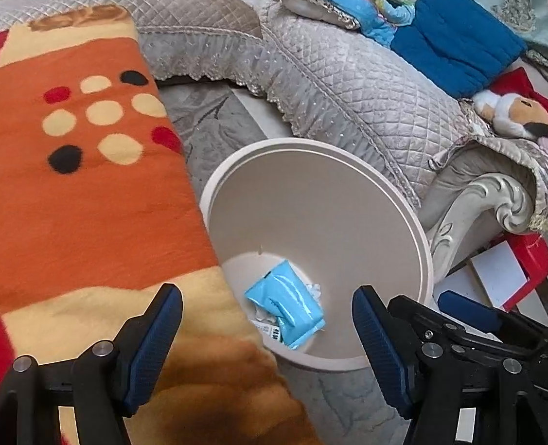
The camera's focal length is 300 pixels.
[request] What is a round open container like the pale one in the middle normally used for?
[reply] Holding rubbish
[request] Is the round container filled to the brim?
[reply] No, it's mostly empty.
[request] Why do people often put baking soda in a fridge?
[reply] To absorb odours
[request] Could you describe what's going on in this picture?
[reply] A black gripper is near an open, pale round bin with a crumpled blue item and some small scraps at the bottom. To the left is bright orange and yellow fabric with dots, and behind the bin is a grey quilted cover. A plush toy and other colourful items sit toward the upper right.
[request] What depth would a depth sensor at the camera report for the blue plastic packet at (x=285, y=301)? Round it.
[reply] about 45 cm
